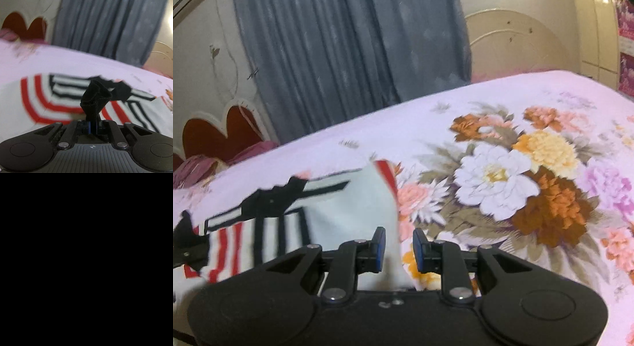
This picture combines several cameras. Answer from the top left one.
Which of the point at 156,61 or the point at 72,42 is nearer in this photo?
the point at 72,42

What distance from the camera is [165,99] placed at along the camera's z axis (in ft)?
1.16

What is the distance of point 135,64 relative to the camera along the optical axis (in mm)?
1527

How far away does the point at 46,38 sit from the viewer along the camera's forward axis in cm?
128.2

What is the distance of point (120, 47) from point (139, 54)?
1.241 ft

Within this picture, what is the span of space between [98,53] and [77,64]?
121.9 centimetres

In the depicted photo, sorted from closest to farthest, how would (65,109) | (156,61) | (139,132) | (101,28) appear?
(139,132), (65,109), (101,28), (156,61)

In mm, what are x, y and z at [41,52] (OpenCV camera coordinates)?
(-191, -147, 376)

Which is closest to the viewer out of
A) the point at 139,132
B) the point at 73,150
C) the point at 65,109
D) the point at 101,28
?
the point at 73,150

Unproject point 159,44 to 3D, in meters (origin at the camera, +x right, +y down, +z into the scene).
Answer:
(1.344, -0.815, 1.358)

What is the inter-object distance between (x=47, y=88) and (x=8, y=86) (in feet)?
0.35

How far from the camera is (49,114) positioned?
0.17m

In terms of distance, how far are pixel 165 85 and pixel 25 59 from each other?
74.5 cm

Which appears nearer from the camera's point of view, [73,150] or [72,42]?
[73,150]

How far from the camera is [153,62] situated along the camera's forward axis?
155.4 centimetres

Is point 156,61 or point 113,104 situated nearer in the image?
point 113,104

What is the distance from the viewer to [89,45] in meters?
1.39

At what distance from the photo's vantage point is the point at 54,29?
3.995 ft

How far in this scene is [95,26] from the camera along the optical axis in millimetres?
1240

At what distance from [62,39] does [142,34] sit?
122.4 cm

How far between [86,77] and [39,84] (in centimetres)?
14.0

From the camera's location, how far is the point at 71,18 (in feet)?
3.75

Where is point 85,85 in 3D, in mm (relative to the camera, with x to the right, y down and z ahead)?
(-4, -3, 269)
